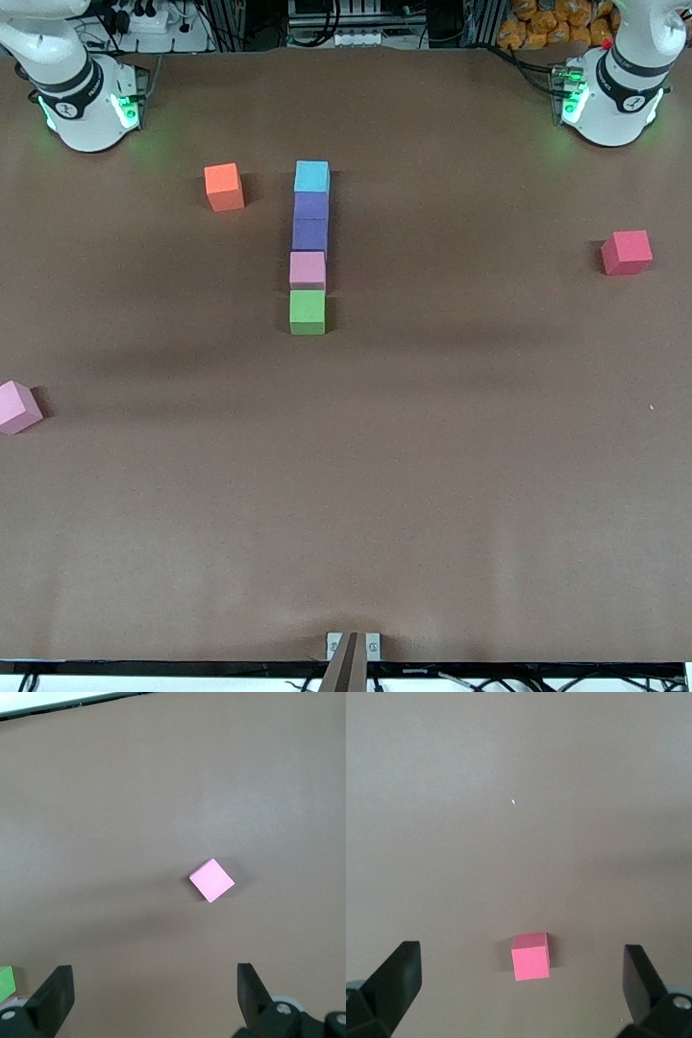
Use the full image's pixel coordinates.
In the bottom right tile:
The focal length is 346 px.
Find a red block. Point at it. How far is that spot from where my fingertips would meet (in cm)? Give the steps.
Where the fingertips would meet: at (522, 962), depth ≈ 16.4 cm
Red block: at (531, 958), depth ≈ 61.1 cm
Forward = object depth - fingertip depth = 61.1 - 16.4 = 44.7 cm
Right of the fingertips ≈ -1.3 cm
Down from the fingertips ≈ 16.2 cm
Straight-line distance = sqrt(forward^2 + right^2 + down^2) = sqrt(44.7^2 + (-1.3)^2 + 16.2^2) = 47.6 cm
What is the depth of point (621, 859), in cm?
63.7
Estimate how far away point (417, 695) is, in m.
0.601
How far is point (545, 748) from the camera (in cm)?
61.1
